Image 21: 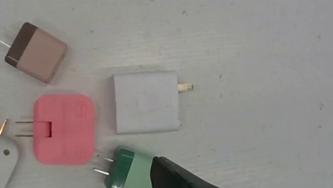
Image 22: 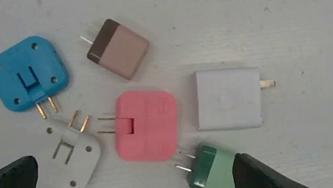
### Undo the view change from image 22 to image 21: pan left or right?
Left.

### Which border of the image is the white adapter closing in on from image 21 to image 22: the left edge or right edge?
Right edge.

